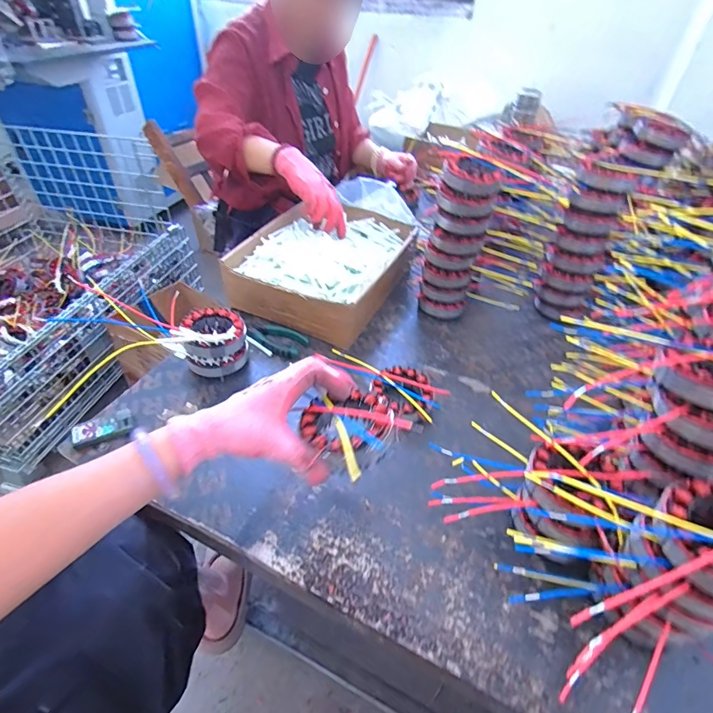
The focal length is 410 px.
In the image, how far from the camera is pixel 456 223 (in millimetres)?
622

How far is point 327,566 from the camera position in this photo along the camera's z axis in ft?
1.379

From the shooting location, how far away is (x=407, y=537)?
446 mm

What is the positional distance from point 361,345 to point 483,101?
5.496 feet

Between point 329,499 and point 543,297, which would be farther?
point 543,297

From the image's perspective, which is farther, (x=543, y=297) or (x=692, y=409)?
(x=543, y=297)

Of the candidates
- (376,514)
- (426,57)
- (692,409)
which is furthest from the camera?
(426,57)

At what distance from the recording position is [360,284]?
676 millimetres

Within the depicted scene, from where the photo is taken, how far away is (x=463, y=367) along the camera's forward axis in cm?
65.1

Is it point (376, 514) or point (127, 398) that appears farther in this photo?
point (127, 398)

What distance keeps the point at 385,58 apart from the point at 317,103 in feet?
3.367

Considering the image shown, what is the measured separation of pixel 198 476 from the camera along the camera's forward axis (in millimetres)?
484

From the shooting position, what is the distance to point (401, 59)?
1.754 meters

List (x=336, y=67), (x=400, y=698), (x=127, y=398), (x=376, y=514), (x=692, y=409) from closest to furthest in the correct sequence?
(x=692, y=409)
(x=376, y=514)
(x=127, y=398)
(x=400, y=698)
(x=336, y=67)

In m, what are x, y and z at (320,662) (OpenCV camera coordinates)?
(-0.061, 0.516, 0.698)

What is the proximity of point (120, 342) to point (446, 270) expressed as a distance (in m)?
0.909

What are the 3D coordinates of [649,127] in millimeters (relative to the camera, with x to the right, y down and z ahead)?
(487, -380, 687)

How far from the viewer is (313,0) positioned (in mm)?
896

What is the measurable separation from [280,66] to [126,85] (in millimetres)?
1129

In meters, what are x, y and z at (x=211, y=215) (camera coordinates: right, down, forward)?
(-0.399, -0.388, 1.138)

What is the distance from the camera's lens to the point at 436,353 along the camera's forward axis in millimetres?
670

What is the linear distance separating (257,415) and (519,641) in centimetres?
31.7

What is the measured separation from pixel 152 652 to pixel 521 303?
73.7 centimetres
